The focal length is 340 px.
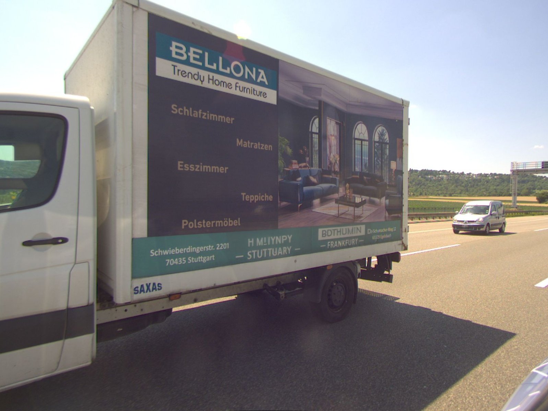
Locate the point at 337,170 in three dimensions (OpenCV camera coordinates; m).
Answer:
(0.77, -0.41, 4.11)

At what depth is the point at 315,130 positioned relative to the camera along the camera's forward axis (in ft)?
12.5

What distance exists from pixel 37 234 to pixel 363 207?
11.6ft

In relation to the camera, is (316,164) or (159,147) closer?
(159,147)

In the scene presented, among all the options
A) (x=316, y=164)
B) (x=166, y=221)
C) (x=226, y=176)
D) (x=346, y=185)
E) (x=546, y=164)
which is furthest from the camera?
(x=546, y=164)

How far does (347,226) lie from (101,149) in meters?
2.85

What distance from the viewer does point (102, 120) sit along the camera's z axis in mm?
2610

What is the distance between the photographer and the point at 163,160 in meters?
3.15

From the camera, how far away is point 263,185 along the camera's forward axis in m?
3.38

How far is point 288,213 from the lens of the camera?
3.57 meters

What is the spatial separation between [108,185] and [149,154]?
0.41 meters

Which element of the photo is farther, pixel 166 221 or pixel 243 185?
pixel 243 185

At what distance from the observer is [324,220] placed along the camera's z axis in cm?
396

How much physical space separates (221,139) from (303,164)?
105cm

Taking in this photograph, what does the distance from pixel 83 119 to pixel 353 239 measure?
318 cm

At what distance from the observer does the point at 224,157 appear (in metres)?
3.06

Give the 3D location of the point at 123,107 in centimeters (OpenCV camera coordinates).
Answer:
(-122, -76, 273)

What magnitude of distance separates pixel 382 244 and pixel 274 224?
2.01 m

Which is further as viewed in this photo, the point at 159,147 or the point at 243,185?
the point at 243,185

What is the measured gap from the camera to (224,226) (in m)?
3.05

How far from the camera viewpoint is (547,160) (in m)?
50.0

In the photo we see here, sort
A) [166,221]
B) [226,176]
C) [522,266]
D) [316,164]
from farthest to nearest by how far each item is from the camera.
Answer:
1. [522,266]
2. [316,164]
3. [226,176]
4. [166,221]

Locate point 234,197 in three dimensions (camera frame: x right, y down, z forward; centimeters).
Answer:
(-36, -7, 312)
